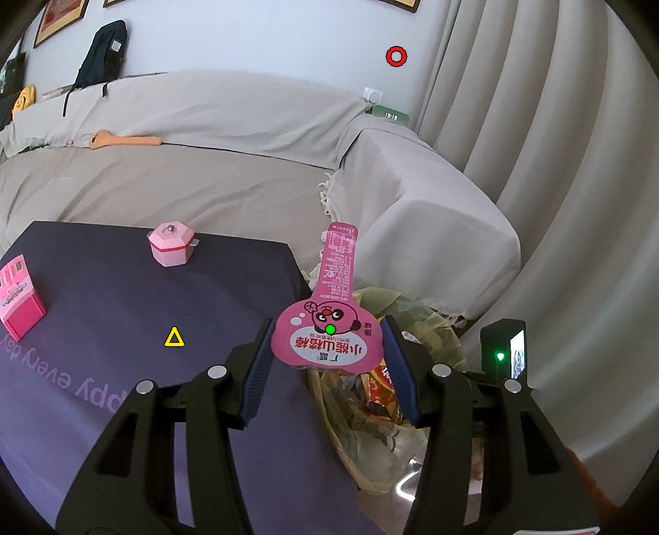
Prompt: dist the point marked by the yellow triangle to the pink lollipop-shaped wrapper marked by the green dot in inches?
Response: 8.1 inches.

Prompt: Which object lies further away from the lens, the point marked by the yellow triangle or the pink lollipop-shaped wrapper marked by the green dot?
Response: The point marked by the yellow triangle.

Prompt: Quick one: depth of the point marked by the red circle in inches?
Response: 31.6 inches.

